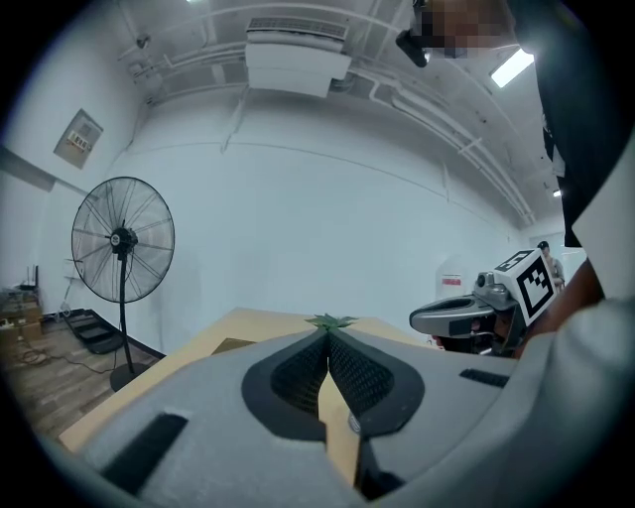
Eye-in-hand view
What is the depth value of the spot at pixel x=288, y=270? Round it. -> 42 inches
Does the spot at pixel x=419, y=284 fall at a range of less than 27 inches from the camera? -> No
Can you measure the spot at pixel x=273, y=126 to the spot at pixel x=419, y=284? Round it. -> 83 inches
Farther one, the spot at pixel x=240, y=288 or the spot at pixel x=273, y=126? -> The spot at pixel x=273, y=126
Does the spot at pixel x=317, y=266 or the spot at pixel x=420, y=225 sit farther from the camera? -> The spot at pixel x=420, y=225
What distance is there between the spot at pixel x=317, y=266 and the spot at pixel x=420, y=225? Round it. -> 44 inches
